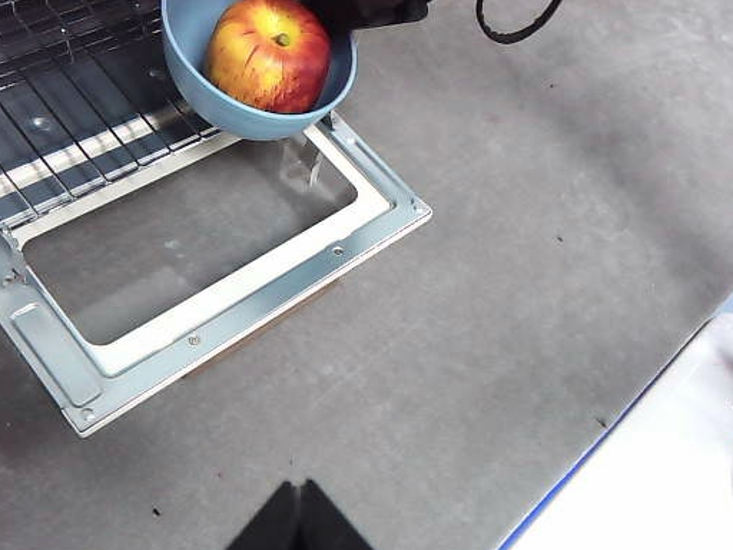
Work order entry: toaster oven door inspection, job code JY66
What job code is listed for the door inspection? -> JY66
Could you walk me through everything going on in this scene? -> A blue bowl holding a red and yellow apple is at the top, over the open door of what looks like a small oven with wire racks. The door has a glass window and rests above a plain grey surface. Dark gripper tips show at the bottom edge, and something white with a blue edge is in the lower right corner.
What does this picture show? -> It shows a piece of fruit in a blue bowl at the open door of a small oven on a grey surface.
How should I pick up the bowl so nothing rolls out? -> Grip its rim and keep it level.
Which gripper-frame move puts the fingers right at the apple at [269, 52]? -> Left 2.0 centimetres / up 9.7 centimetres / forward 33.6 centimetres
